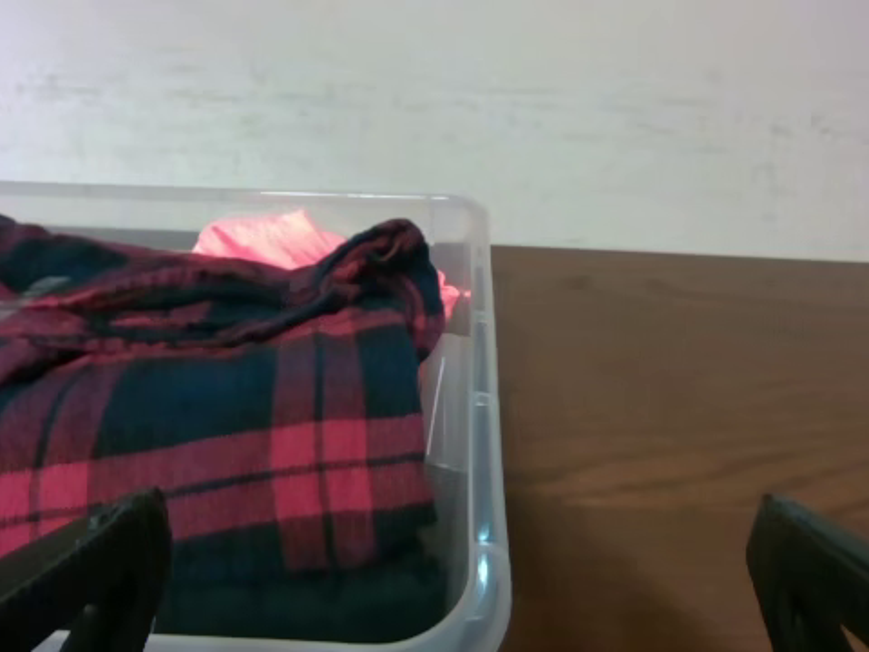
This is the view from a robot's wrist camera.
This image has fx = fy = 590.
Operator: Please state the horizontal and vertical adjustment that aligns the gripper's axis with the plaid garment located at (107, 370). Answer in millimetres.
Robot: Left: 118 mm, down: 24 mm
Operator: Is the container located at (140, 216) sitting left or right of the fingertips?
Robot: Left
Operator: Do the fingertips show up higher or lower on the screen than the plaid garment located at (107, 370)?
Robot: Lower
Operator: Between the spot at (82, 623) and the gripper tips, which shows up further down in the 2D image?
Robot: The spot at (82, 623)
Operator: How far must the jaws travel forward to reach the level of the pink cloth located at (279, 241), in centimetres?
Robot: About 24.4 cm
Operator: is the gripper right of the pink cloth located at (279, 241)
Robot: Yes
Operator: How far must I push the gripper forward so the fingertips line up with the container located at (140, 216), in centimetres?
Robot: About 26.8 cm
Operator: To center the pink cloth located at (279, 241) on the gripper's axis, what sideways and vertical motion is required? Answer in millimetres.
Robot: Left: 101 mm, down: 23 mm
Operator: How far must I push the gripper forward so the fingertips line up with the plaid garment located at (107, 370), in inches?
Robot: About 3.9 in
